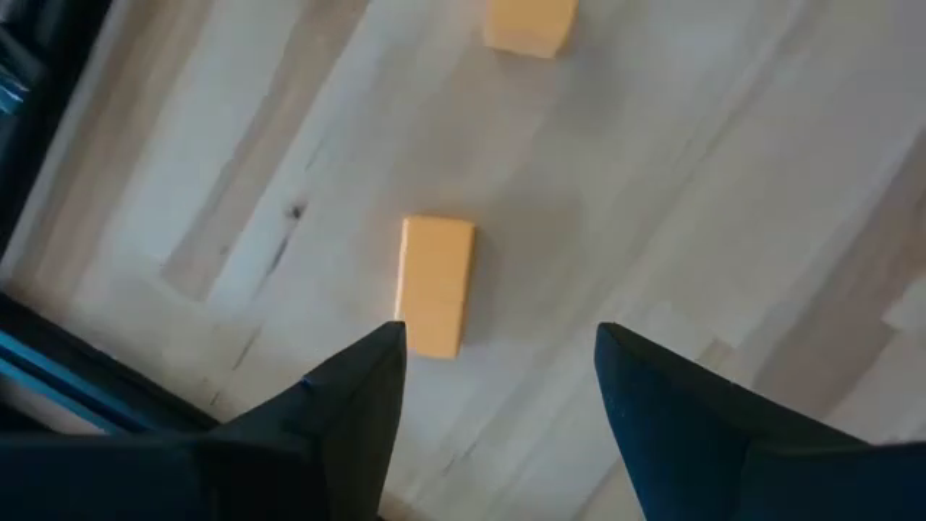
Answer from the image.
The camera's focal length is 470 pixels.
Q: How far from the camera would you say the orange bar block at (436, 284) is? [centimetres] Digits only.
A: 20.3
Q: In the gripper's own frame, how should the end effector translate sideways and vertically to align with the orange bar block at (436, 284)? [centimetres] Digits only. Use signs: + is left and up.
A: (+2.4, -2.2)
